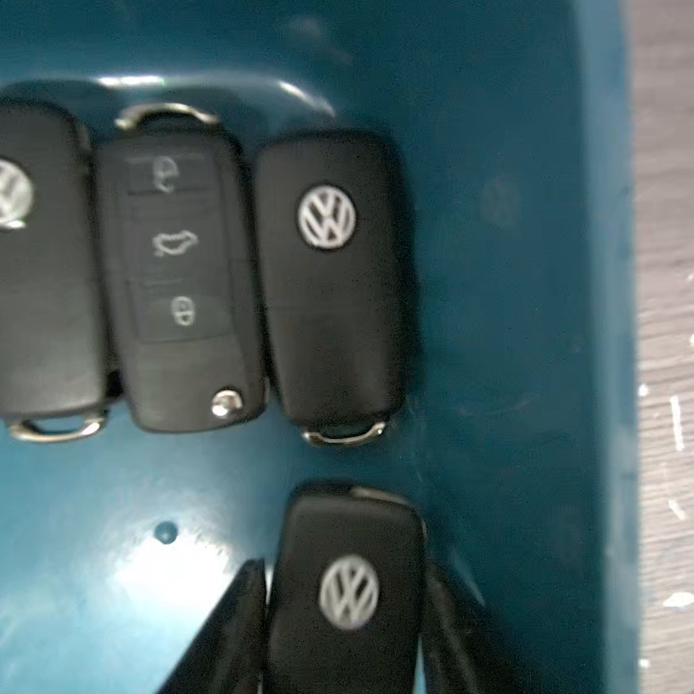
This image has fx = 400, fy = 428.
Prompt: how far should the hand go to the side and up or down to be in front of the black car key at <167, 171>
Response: Shift 3.6 cm to the left and 8.2 cm up.

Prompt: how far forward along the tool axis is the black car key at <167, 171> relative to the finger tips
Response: 1.8 cm in the pointing direction.

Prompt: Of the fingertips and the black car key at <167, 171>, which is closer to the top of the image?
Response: The black car key at <167, 171> is closer to the top edge than the fingertips.

